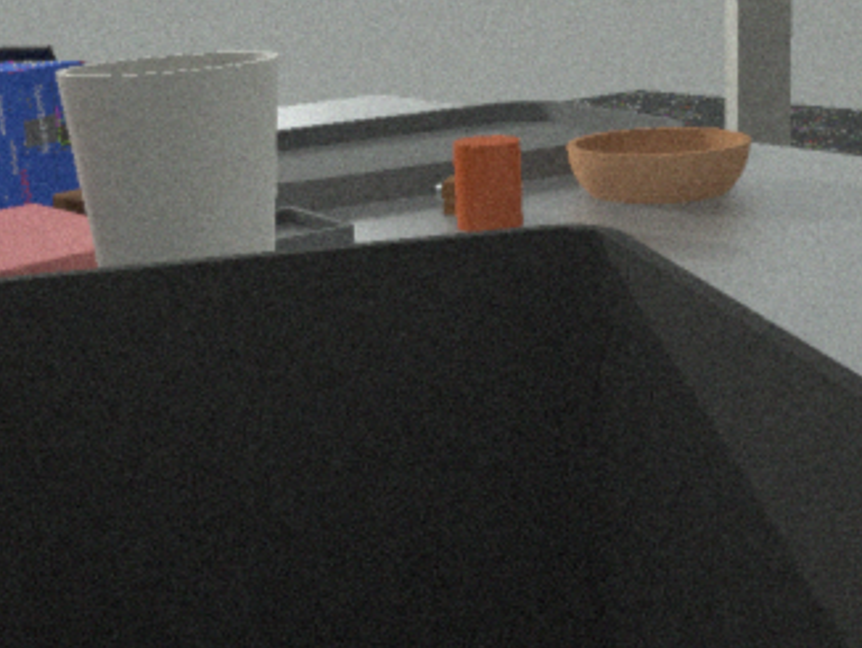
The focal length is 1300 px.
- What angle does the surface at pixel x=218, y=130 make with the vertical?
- about 6°
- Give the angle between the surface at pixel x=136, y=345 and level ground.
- about 90°
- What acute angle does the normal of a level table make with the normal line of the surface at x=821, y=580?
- about 90°
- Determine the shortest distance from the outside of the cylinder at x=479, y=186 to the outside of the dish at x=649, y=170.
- about 5.1 centimeters
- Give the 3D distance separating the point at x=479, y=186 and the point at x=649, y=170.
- about 9.6 centimeters
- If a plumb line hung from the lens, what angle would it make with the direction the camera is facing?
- about 73°
